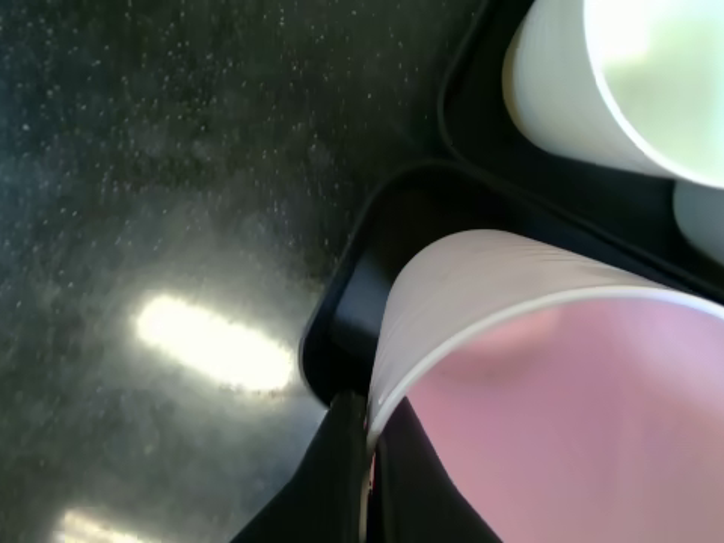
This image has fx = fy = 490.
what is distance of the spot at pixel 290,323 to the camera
19.8 cm
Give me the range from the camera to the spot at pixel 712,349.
10.0 cm
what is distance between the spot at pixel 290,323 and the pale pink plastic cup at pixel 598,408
11.4 cm
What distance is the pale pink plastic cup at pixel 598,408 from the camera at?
13.2 cm
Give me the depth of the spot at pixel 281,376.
20.1 cm
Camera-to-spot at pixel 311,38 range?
18.5 cm
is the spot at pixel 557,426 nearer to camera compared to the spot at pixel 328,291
Yes
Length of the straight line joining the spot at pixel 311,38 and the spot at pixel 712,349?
16.1 cm
